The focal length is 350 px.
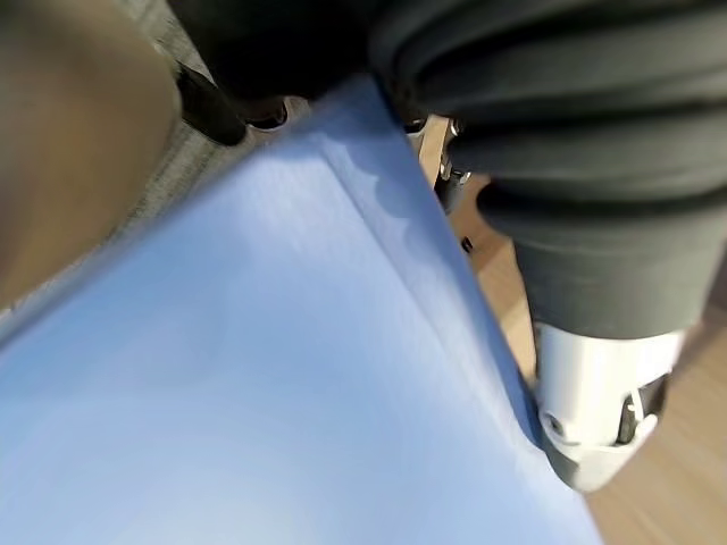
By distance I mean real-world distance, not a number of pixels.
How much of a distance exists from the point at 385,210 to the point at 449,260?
1.5 centimetres

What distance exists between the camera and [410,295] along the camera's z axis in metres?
0.067

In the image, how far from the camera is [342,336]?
9.3 centimetres

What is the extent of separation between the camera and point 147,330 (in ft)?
0.261

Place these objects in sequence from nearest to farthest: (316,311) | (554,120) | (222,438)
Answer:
(554,120) → (222,438) → (316,311)

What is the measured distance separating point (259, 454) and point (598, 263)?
0.204 ft

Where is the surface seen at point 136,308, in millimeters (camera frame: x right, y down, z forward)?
(-51, 3, 78)

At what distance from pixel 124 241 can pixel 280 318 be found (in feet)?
0.118

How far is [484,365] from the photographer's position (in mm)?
75

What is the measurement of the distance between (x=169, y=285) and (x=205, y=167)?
23.67 inches

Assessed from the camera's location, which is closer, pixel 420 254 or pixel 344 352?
pixel 420 254

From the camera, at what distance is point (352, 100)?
80 mm

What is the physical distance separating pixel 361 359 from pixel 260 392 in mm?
21

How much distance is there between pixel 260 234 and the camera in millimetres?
83

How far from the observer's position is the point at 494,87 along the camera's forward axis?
0.041 meters

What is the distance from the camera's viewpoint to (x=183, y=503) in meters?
0.061

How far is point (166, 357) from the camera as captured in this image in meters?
0.081

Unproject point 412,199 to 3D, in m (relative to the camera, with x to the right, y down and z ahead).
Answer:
(0.008, -0.017, 0.065)

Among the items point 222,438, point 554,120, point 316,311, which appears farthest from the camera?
point 316,311

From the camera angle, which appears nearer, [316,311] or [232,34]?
[232,34]

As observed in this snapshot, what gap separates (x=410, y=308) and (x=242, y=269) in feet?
0.137

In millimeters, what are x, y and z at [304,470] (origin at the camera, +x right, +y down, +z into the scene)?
(-12, 33, 67)

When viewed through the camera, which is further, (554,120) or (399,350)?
(399,350)
